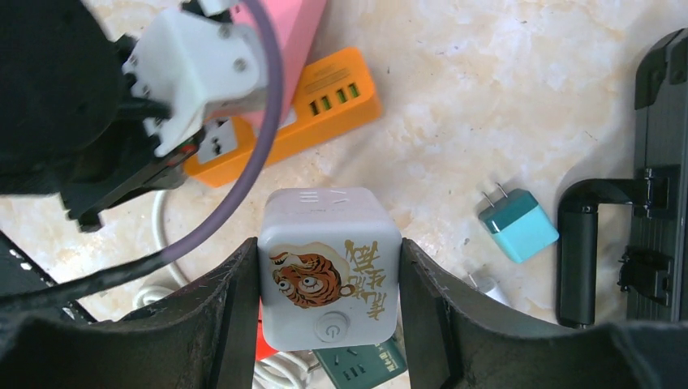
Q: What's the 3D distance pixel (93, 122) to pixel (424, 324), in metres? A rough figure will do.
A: approximately 0.12m
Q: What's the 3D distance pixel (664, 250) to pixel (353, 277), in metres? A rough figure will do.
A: approximately 0.23m
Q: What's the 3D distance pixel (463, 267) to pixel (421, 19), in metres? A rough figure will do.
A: approximately 0.21m
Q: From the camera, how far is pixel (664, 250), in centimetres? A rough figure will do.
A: approximately 23cm
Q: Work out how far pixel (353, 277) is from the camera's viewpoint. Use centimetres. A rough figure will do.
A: approximately 14cm
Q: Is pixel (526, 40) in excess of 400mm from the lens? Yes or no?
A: no
